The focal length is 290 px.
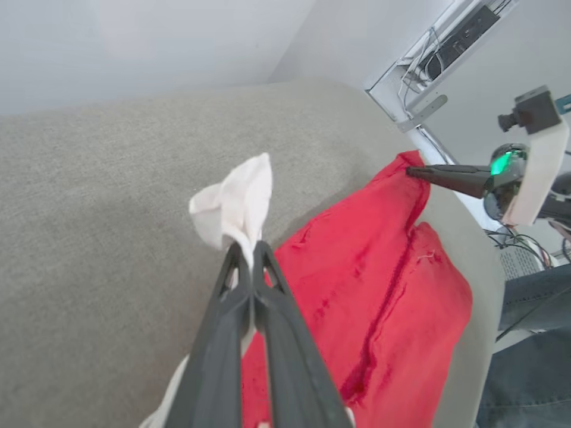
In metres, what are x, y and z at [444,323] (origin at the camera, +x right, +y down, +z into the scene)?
(0.179, 0.124, 0.356)

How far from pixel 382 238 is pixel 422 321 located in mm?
99

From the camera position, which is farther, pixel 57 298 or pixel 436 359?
pixel 436 359

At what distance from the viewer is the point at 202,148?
1.051 feet

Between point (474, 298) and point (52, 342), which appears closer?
point (52, 342)

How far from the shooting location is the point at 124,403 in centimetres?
17.2

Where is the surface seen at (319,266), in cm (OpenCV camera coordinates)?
(3.2, 5.0, 29.3)

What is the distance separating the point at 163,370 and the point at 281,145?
0.970ft

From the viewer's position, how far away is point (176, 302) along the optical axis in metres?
0.22

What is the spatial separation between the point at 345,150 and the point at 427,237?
0.573ft

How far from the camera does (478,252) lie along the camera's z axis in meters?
0.56

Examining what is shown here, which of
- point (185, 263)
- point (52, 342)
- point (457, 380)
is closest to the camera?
point (52, 342)

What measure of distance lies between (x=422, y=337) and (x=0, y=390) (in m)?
0.35

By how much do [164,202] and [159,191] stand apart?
14mm

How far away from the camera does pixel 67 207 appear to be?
21.7 centimetres

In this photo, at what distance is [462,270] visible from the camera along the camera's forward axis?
1.614 ft

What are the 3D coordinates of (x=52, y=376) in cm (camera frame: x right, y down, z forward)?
(-13.9, 9.8, 16.0)

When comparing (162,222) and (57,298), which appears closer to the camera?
(57,298)

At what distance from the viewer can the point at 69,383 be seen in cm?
16.3

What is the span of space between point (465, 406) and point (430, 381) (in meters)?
0.10

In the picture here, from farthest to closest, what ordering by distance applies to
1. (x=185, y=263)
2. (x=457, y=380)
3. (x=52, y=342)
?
(x=457, y=380)
(x=185, y=263)
(x=52, y=342)

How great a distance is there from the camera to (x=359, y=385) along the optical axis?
0.834ft

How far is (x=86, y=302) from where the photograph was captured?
18.9 cm
